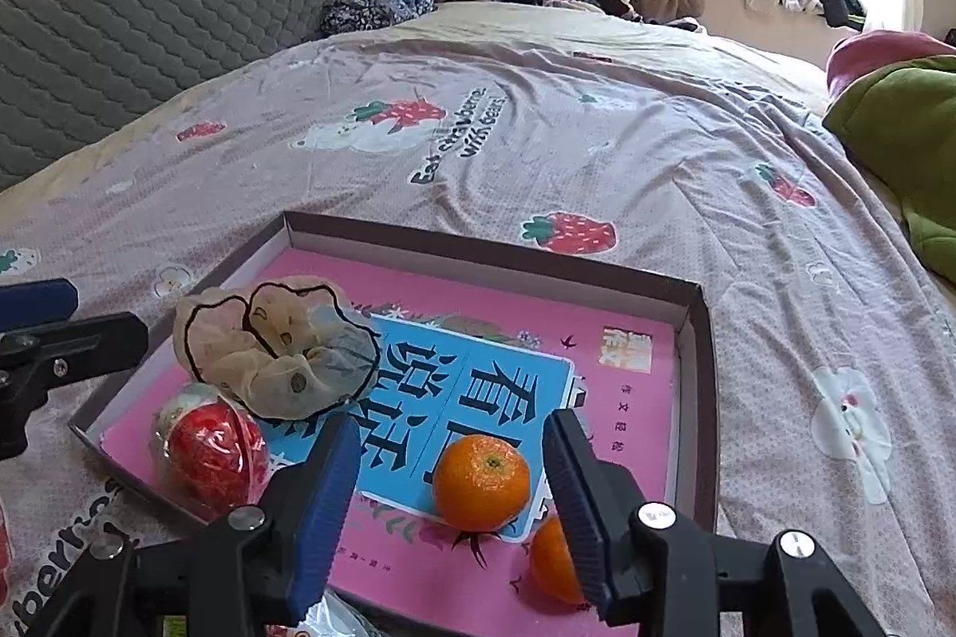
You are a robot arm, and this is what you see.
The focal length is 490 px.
Test: the small orange at (479, 475) width greater than 1.7 centimeters? Return JSON.
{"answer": true}
Can you tell how far the small orange at (479, 475) is from the camera (cm)? Return JSON.
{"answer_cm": 18.4}
